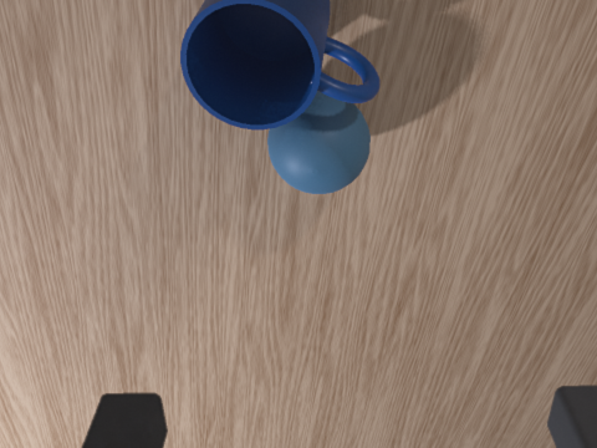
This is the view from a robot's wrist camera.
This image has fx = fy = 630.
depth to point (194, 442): 70.2 cm.
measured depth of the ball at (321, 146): 37.4 cm.
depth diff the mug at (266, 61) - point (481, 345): -15.6 cm.
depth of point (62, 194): 49.8 cm.
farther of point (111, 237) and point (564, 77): Point (111, 237).
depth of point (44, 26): 41.2 cm.
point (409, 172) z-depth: 45.4 cm.
